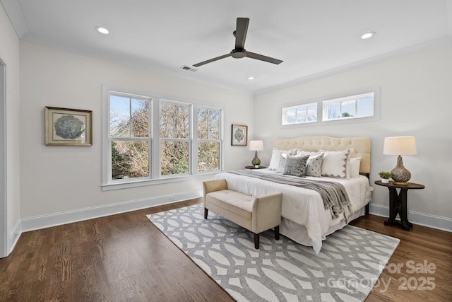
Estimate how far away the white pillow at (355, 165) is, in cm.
353.3
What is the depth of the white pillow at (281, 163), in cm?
393.6
